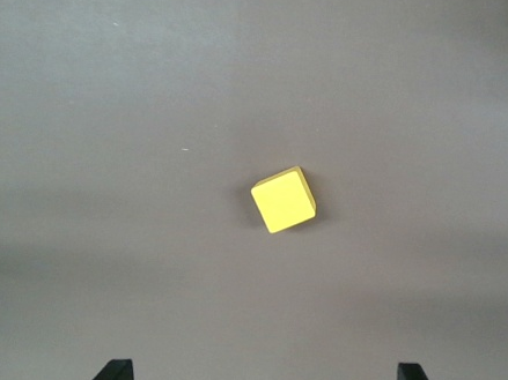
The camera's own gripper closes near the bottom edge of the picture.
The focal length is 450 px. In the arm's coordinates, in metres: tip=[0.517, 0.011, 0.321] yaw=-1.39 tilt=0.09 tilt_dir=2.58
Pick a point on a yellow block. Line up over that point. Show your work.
Yellow block: pixel (285, 200)
Where the gripper would land: (302, 219)
Gap right in the image ≈ -0.017 m
Gap up in the image ≈ 0.019 m
Image right, in the arm's axes = (cos(yaw), sin(yaw)) = (cos(-1.39), sin(-1.39)) = (0.180, -0.984)
Image up, in the arm's axes = (-sin(yaw), cos(yaw)) = (0.984, 0.180)
Move = gap right × image right + gap up × image up = -0.017 × (0.180, -0.984) + 0.019 × (0.984, 0.180) = (0.016, 0.020) m
Goal = tip + move = (0.517, 0.011) + (0.016, 0.020) = (0.533, 0.031) m
Distance to move = √(0.016² + 0.020²) = 0.026 m
Already lined up (within 0.02 m)? 0.026 ≥ 0.02, so no
